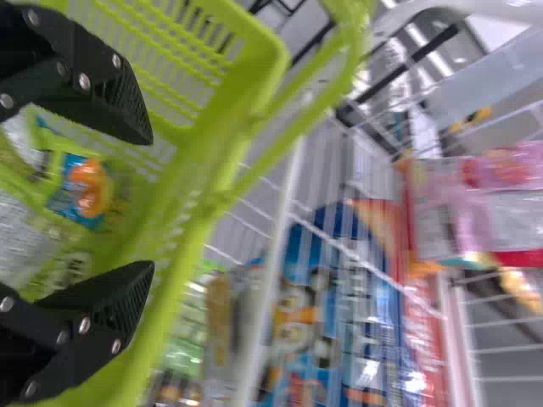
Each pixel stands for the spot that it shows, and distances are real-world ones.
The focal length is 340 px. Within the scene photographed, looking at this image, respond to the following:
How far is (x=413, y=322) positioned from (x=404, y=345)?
28 millimetres

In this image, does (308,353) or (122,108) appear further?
(308,353)

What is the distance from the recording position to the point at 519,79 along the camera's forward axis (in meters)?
1.901

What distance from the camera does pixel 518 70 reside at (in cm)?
190.3

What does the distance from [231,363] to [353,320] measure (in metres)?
0.166

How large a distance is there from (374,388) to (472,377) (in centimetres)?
10.1

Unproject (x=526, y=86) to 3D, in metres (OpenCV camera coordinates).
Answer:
(1.427, -0.654, 1.882)

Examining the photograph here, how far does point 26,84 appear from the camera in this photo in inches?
3.66

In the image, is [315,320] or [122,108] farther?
[315,320]

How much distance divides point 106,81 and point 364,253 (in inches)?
12.63

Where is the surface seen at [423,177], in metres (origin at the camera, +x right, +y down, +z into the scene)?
(0.172, -0.028, 0.387)

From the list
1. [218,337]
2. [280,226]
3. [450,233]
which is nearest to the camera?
[280,226]

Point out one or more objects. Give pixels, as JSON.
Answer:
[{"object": "green snack bag", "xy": [81, 191]}]

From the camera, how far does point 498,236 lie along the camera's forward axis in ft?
1.041

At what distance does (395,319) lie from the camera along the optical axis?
1.170 feet

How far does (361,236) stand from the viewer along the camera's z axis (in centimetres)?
39.1

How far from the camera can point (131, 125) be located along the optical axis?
14.3cm

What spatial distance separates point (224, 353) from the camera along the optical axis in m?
0.428
